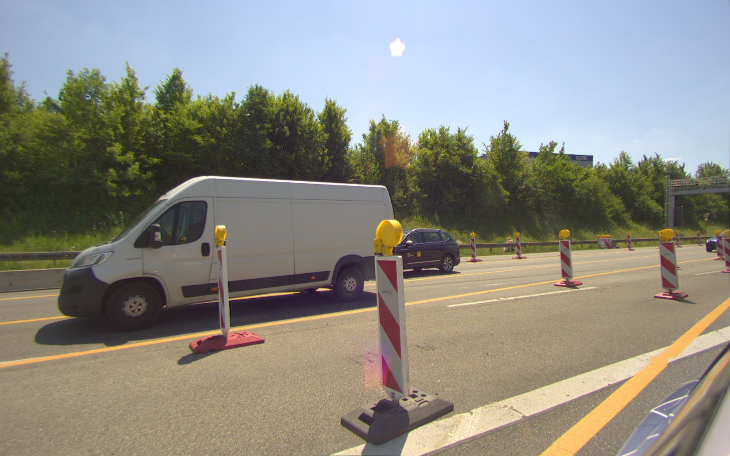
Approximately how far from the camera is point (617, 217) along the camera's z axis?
160 feet

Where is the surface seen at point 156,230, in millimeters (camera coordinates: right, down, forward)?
(-3365, 117, 6224)

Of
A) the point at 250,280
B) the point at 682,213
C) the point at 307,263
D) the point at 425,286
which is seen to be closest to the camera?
the point at 250,280

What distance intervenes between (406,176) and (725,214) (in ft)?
222

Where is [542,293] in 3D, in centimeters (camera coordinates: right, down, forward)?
(429, 159, 886)

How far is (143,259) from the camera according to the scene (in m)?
5.89

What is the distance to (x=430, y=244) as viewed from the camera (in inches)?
534

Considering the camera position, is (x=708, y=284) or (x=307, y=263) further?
(x=708, y=284)

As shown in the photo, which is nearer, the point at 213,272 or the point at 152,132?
the point at 213,272

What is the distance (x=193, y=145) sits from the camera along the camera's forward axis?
25.8 metres

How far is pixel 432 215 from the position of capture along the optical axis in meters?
33.9

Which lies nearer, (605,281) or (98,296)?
(98,296)

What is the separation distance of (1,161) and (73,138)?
357 centimetres

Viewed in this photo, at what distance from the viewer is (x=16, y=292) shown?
9.84 meters

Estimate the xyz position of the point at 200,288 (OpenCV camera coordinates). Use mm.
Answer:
(-2674, 1041, 6325)

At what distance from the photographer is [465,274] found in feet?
43.0

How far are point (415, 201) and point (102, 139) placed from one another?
23890 millimetres

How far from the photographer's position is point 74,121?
2105 centimetres

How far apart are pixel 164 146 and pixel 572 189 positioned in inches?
1662

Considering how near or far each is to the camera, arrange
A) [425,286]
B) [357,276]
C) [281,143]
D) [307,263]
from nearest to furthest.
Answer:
[307,263]
[357,276]
[425,286]
[281,143]

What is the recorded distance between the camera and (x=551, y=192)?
138 ft

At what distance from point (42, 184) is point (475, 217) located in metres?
32.6

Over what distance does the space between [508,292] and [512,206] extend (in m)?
32.5
